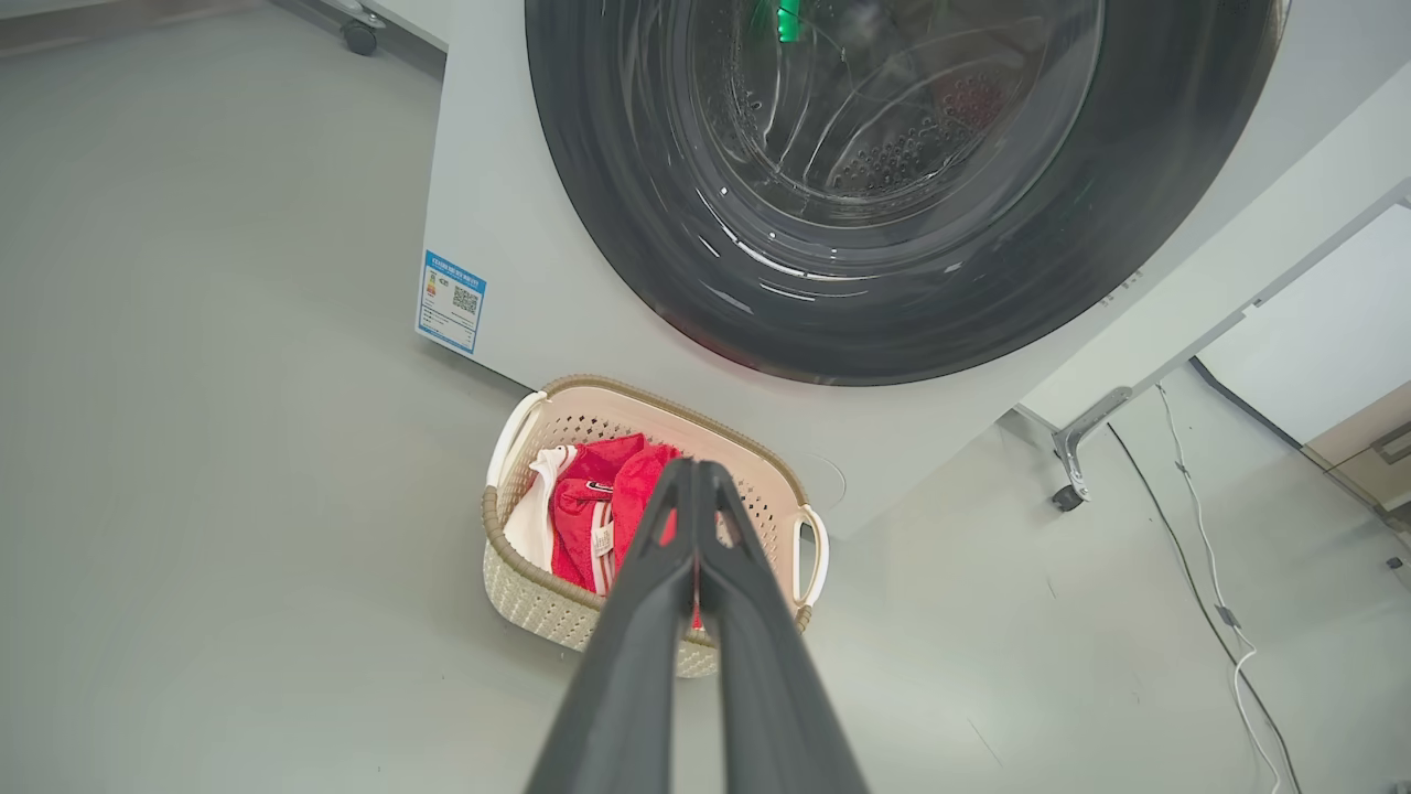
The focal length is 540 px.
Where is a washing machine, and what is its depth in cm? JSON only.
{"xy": [800, 211], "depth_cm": 46.1}
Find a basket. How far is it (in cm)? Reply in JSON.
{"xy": [590, 409], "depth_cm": 51.2}
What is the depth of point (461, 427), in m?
0.569
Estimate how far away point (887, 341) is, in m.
0.443
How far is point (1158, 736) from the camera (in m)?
0.785
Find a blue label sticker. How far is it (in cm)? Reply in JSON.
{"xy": [453, 288], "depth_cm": 54.4}
